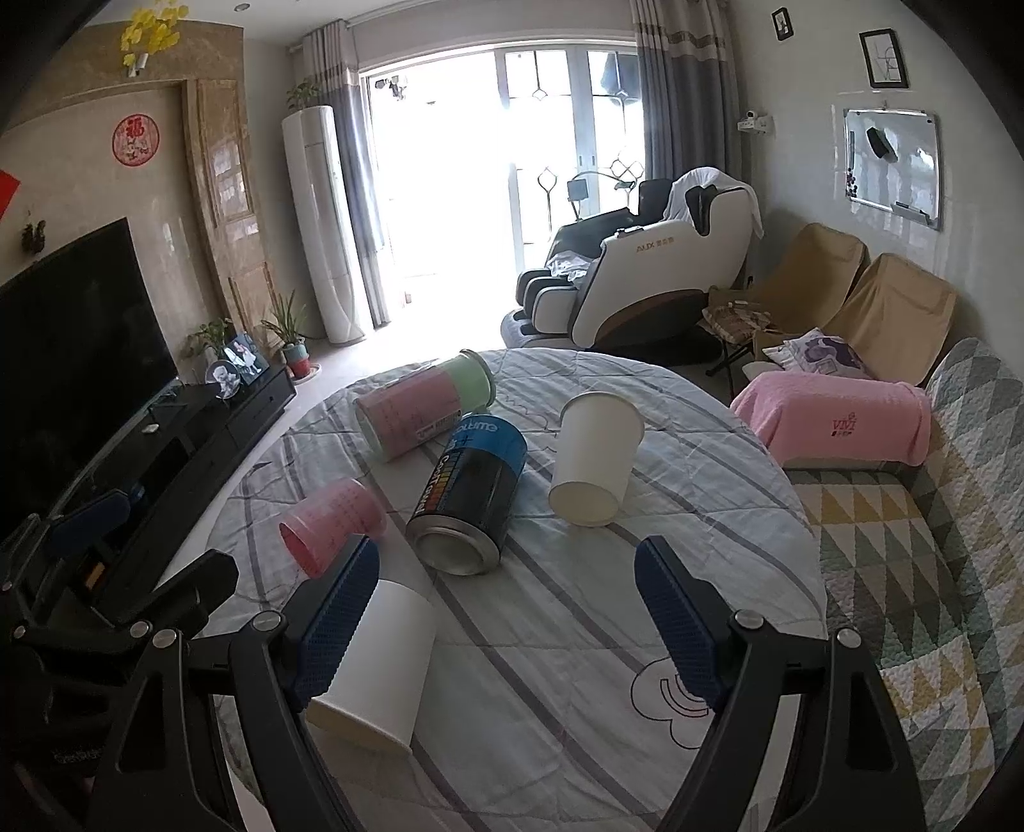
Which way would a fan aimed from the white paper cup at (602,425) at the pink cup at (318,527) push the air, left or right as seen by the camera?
Left.
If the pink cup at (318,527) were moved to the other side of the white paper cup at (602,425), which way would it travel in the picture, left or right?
Right.
